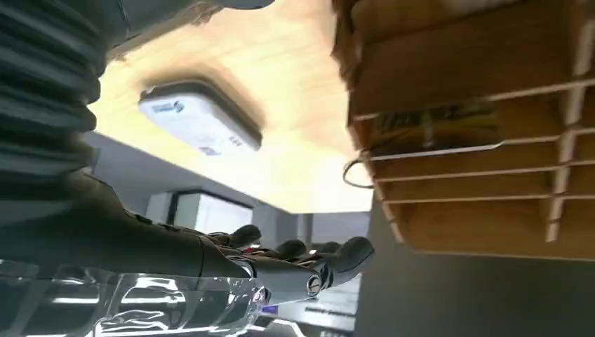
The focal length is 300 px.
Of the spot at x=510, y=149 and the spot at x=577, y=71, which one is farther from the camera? The spot at x=510, y=149.
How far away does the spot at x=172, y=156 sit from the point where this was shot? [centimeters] ~48.8 cm.
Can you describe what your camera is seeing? A dark robotic hand reaches in beside a pale tabletop holding a white rounded case, with a brown compartmented unit on the right and a grey room beyond.
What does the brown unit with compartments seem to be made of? It seems to be made of wood or a wood-like board.
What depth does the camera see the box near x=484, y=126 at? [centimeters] ~12.8 cm.
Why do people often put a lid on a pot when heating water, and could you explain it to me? A lid keeps heat and steam in, so the water boils sooner.
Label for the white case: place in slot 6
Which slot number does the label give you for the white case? The label says slot 6.
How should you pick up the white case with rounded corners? Grip its sides gently and evenly.
